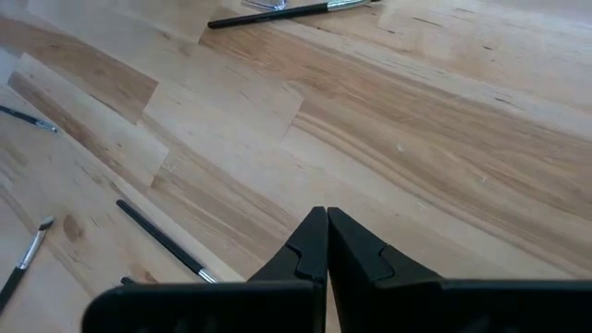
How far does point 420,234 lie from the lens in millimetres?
167

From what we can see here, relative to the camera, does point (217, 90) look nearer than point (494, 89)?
No

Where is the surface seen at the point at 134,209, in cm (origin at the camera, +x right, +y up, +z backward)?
(-13.6, -3.5, -24.5)

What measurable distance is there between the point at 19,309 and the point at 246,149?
26.4 centimetres

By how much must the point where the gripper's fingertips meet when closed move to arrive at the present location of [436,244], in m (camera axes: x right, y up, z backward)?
(0.063, -0.024, -0.054)

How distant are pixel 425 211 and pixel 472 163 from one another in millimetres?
36

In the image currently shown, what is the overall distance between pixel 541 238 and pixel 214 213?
19.5 cm

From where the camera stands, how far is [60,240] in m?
0.269

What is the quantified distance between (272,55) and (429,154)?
134mm

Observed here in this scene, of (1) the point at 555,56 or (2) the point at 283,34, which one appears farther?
(2) the point at 283,34

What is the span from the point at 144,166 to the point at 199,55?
0.341 ft

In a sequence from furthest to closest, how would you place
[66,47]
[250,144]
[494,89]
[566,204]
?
[66,47]
[250,144]
[494,89]
[566,204]

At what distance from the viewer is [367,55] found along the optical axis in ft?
0.651

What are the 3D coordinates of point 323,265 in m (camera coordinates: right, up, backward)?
(0.005, -0.021, -0.065)

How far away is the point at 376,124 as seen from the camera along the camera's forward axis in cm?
18.8

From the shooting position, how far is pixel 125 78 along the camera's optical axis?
0.281 meters

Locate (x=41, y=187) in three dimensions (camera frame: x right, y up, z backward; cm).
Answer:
(-25.7, -2.1, -29.4)

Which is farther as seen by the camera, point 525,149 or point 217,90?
point 217,90

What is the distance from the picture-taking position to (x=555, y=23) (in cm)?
16.3

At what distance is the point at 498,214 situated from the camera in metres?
0.155

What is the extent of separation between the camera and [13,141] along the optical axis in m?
0.325

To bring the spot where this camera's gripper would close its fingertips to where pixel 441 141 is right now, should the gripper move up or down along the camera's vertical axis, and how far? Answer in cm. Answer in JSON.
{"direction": "up", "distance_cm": 3.2}

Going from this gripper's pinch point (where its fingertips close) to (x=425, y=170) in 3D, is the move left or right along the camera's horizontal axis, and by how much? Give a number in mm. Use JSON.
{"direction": "right", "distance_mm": 61}

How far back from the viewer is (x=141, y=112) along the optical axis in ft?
0.865

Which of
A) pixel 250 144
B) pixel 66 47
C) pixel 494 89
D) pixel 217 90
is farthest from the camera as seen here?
pixel 66 47

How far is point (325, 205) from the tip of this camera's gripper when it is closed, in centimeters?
8.0

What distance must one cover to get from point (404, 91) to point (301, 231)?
0.137 m
